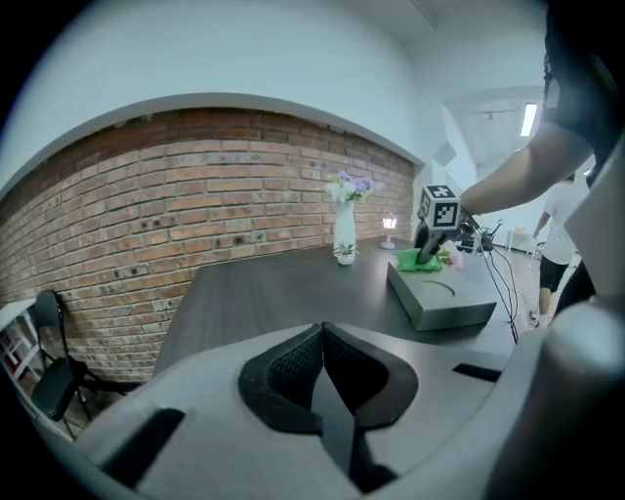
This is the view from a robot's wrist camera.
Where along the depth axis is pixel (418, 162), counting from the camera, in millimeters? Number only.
1054
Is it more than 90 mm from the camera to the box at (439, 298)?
Yes
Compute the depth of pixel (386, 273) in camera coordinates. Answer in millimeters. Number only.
448
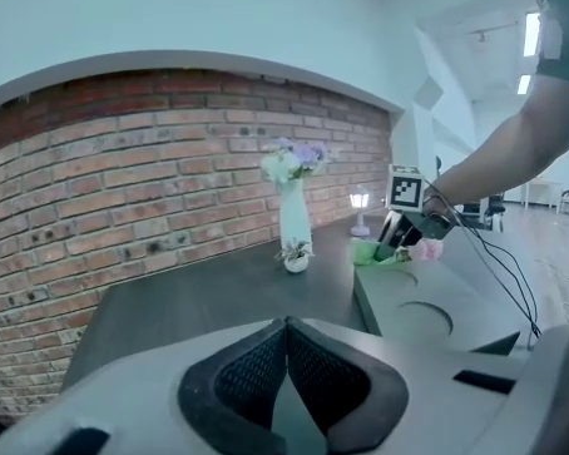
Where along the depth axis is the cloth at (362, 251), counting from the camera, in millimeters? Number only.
384
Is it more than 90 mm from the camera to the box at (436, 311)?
Yes
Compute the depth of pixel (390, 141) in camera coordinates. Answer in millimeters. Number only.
1206
